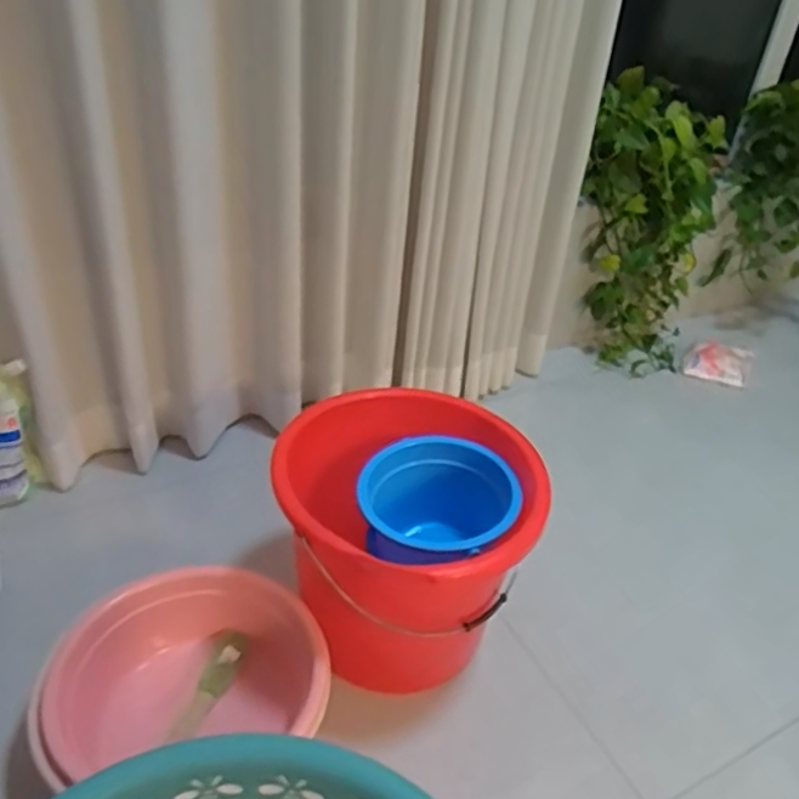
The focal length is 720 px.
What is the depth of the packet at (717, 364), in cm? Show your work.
Endpoints: (684, 356), (748, 371)
Physical span ~ 15.3 cm
Span in the image = sqrt((748 - 684)**2 + (371 - 356)**2) = 66 px
Depth = focal length * physical span / span in the image = 720 * 15.3 / 66 = 166.9 cm
